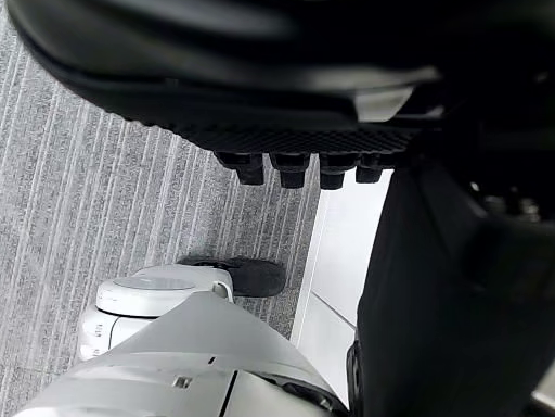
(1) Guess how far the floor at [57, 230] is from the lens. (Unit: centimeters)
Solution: 57.6
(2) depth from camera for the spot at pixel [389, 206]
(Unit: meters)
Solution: 0.064
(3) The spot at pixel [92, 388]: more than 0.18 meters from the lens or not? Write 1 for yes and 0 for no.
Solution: 0
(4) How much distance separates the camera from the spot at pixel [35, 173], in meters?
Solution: 0.580
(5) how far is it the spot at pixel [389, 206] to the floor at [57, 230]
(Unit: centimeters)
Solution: 64.1
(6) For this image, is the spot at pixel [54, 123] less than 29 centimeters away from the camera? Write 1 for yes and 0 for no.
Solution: 0
